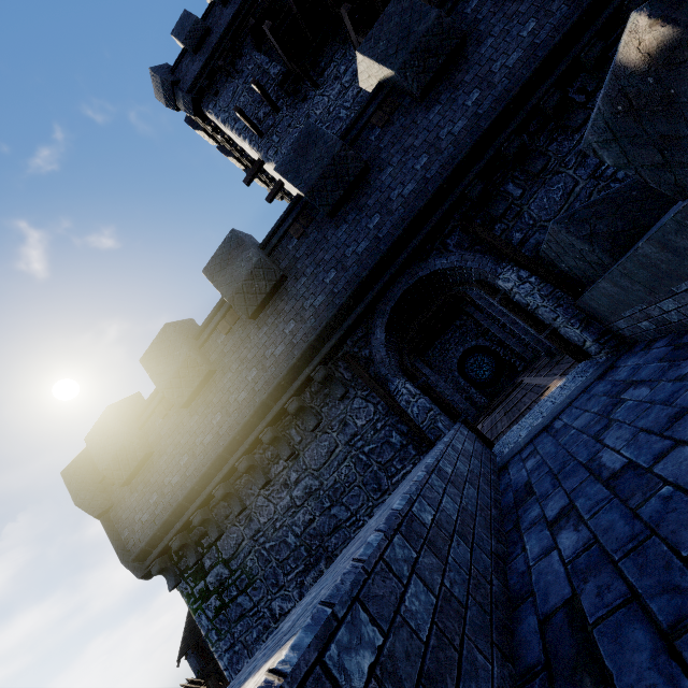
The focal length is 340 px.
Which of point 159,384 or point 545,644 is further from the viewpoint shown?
point 159,384

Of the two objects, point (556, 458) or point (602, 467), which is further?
point (556, 458)

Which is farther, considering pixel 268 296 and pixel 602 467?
pixel 268 296

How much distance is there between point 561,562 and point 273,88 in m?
19.0

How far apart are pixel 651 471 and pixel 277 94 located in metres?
18.3

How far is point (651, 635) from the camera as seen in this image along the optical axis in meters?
1.44

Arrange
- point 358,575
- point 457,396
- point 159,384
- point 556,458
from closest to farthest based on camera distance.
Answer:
point 358,575
point 556,458
point 159,384
point 457,396

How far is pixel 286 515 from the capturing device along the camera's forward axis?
26.6 ft

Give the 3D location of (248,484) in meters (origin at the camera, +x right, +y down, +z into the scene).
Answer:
(-2.38, 3.51, 8.60)

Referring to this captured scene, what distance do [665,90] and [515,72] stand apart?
5643 millimetres

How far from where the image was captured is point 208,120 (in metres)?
18.0

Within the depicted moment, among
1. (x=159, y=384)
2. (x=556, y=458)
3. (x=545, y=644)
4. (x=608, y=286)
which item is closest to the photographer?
(x=545, y=644)

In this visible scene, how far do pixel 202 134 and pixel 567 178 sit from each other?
2045 cm

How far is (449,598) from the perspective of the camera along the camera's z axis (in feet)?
6.63

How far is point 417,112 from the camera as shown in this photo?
23.8ft

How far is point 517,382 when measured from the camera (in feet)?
64.3

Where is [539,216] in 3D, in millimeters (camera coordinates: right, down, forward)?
(3742, -2443, 6598)

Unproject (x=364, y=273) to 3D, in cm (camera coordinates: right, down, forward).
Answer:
(45, -150, 731)

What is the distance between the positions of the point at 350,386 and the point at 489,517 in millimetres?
4424

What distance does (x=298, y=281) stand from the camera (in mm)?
8016

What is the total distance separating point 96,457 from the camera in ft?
30.9

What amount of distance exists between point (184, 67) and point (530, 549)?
23186mm

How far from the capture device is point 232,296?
8102 millimetres
